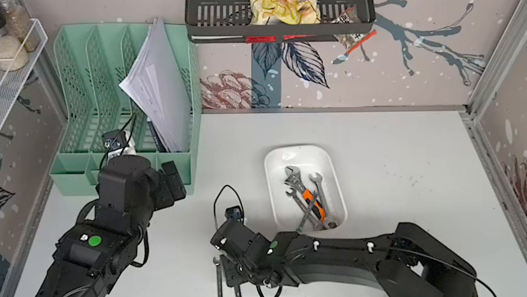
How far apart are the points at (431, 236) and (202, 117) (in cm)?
80.1
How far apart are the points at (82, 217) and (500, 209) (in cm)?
95.3
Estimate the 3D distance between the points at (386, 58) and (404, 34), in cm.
8.1
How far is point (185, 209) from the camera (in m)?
0.72
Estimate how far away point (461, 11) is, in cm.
107.2
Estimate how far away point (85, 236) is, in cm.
53.8
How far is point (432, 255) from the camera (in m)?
0.53
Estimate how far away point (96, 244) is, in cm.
53.1
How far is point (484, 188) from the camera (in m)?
1.07
